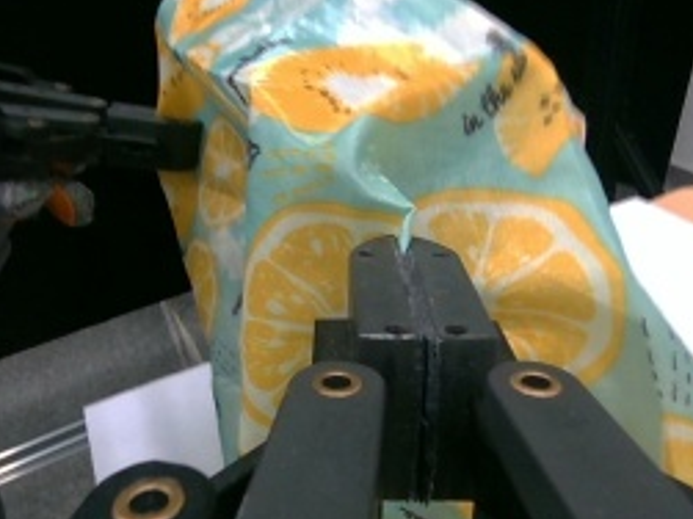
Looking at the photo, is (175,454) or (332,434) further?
(175,454)

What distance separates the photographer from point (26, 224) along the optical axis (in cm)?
118.6

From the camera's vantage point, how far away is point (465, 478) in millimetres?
81

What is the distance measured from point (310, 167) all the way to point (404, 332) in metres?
0.081

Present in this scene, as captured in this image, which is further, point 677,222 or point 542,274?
point 677,222

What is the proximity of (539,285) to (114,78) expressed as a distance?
111.8cm

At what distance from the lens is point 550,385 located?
7.1 cm

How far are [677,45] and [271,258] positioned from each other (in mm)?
1439

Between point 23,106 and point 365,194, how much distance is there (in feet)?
0.576

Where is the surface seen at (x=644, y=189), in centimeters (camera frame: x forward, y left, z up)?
(144.7, -72.4, 17.1)

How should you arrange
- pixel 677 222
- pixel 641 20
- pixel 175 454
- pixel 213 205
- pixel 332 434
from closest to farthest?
pixel 332 434
pixel 213 205
pixel 175 454
pixel 677 222
pixel 641 20

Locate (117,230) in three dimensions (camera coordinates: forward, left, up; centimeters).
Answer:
(128.0, 49.0, 6.2)

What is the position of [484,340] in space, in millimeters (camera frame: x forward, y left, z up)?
(79, -18, -11)

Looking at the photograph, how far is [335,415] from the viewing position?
0.214ft

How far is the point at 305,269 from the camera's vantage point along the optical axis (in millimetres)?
157

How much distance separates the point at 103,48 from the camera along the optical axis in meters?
1.068

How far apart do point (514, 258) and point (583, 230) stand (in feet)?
0.065

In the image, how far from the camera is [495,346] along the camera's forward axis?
0.079 metres

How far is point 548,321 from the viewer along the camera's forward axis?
5.97 inches

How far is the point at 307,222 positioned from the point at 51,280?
127.2 centimetres

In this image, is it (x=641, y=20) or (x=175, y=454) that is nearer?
(x=175, y=454)

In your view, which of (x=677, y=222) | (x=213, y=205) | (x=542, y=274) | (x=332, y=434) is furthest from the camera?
(x=677, y=222)

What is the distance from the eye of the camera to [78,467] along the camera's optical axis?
48.14 inches
